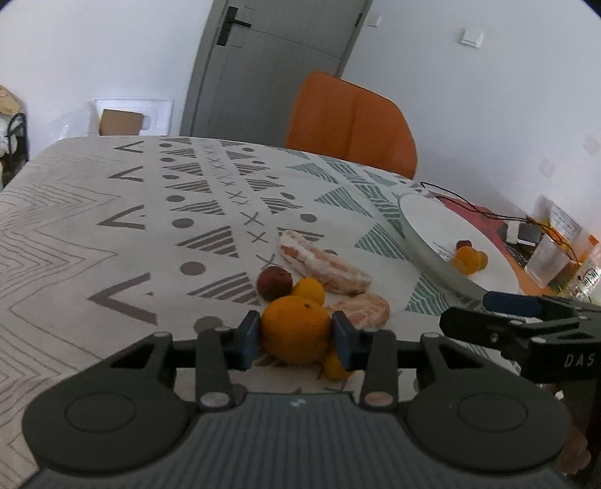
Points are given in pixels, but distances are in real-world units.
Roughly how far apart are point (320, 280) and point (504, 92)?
3.508ft

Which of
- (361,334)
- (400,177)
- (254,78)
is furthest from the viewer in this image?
(254,78)

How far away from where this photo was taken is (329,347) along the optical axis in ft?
0.49

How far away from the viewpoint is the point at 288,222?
0.27m

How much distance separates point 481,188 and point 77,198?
1114 millimetres

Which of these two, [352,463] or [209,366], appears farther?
[209,366]

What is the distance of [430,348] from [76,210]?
0.27 meters

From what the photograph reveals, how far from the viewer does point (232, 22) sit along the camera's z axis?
1067 millimetres

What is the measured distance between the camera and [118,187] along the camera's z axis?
231mm

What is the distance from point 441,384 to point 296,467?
43 mm

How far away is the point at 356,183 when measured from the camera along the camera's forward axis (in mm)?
424

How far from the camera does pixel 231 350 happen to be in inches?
3.83

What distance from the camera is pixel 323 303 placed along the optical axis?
19.2cm

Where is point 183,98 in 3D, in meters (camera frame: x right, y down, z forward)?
(-0.632, -0.837, 1.273)

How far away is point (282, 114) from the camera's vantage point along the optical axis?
156.5 centimetres

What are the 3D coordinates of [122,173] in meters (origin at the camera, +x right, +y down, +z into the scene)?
(-0.191, -0.085, 0.252)

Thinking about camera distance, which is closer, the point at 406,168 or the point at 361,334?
the point at 361,334

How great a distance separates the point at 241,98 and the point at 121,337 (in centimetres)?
158.3

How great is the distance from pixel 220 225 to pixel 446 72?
1.22 meters

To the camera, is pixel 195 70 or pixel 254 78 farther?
pixel 254 78

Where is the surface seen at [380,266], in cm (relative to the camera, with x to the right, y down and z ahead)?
(8.2, 1.5, 27.1)

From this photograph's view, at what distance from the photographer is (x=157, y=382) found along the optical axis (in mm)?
60

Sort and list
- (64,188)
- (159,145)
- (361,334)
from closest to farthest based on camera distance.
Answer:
(361,334)
(64,188)
(159,145)
